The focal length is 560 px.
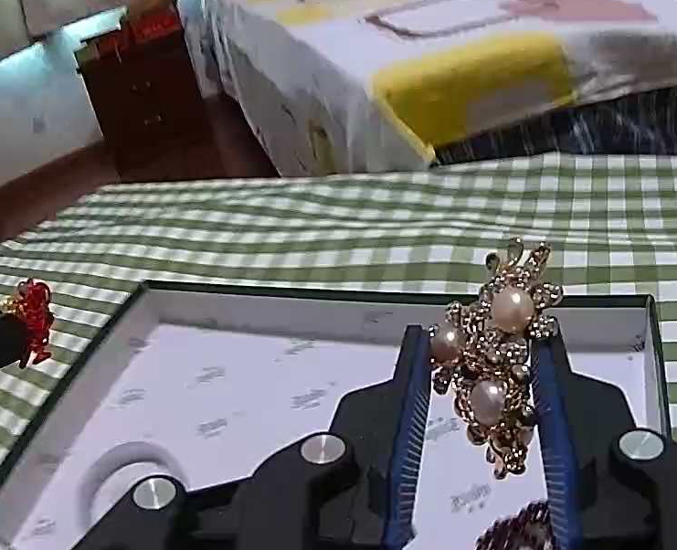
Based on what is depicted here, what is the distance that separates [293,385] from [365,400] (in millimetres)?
225

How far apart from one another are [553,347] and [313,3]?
3.482ft

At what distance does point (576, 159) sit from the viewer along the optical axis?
0.450m

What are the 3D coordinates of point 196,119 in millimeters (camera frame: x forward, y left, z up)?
(2154, 591, 600)

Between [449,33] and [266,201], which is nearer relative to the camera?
[266,201]

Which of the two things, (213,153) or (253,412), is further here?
(213,153)

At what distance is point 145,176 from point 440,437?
2.069 m

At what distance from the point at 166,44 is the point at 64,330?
1837 millimetres

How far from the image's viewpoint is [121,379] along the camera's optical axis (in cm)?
36.0

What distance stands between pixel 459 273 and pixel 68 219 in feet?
1.758

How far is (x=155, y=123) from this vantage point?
2114 millimetres

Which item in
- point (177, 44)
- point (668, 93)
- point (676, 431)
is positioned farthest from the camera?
point (177, 44)

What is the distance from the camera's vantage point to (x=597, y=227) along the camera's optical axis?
1.252ft

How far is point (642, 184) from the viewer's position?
1.333 feet

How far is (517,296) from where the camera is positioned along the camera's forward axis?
4.63 inches

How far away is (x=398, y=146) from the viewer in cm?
52.0

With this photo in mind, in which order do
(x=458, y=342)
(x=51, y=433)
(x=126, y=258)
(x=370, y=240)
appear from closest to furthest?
(x=458, y=342) → (x=51, y=433) → (x=370, y=240) → (x=126, y=258)

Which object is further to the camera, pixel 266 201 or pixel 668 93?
pixel 668 93

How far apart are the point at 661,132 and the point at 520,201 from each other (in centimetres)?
33.5

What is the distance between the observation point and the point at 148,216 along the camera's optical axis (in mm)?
547

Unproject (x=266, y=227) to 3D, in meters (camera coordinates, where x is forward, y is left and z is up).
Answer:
(0.474, 0.062, 0.039)

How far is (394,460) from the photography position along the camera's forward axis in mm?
85

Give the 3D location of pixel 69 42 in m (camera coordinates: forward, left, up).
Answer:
(2.137, 1.256, 0.951)
